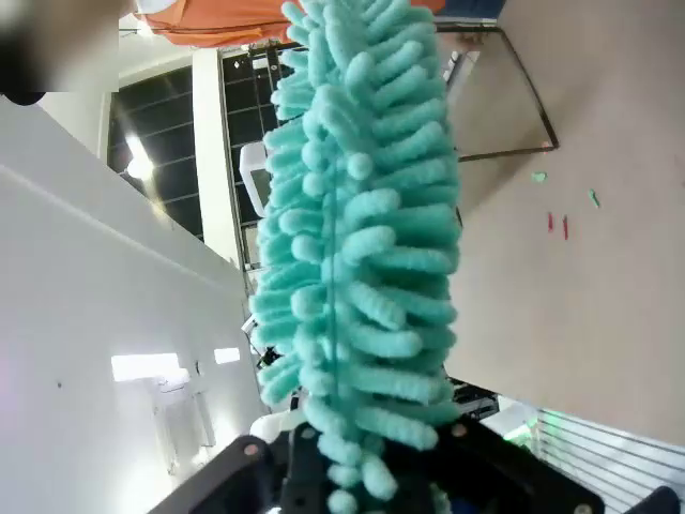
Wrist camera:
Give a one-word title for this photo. Cleaning
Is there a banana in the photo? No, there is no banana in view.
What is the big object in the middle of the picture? A fluffy teal duster
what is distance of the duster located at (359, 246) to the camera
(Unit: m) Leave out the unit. 0.10
